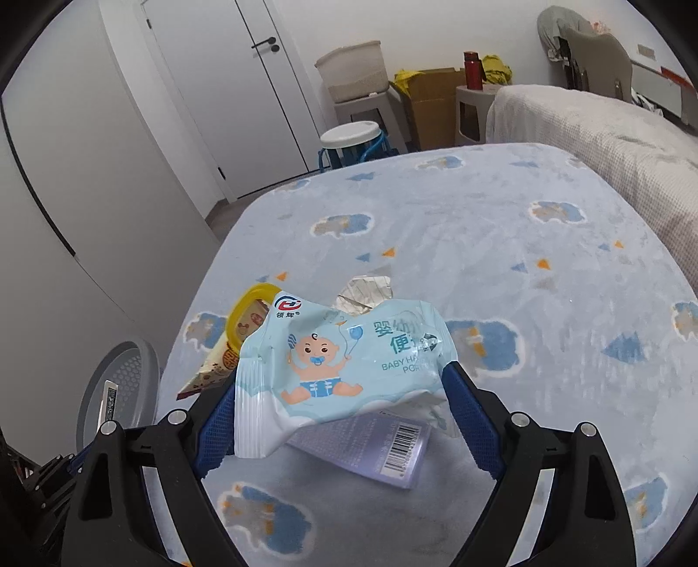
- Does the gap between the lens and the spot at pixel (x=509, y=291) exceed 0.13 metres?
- yes
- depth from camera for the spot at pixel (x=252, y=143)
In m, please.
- Its depth is about 1.562 metres.
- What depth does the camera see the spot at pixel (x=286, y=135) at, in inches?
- That's 60.3 inches.
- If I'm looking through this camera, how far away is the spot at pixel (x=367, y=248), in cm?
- About 31.3 centimetres.
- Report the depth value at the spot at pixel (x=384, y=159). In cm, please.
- Depth: 48.1 centimetres.
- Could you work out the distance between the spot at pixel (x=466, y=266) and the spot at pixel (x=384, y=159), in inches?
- roughly 13.1 inches
